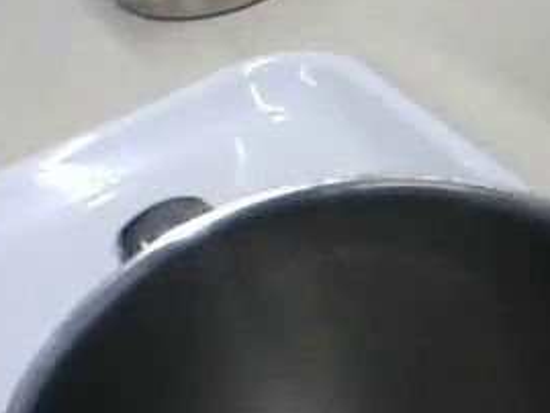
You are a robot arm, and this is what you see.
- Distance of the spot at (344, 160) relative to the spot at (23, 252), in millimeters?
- Looks like 92 millimeters.
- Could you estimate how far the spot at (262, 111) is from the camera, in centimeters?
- Maybe 31.0 centimeters.
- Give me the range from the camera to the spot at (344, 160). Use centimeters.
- About 28.2 centimeters from the camera.
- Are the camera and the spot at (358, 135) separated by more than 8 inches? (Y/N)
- Y
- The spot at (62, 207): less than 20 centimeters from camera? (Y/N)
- N
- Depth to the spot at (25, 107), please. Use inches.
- Maybe 13.5 inches.
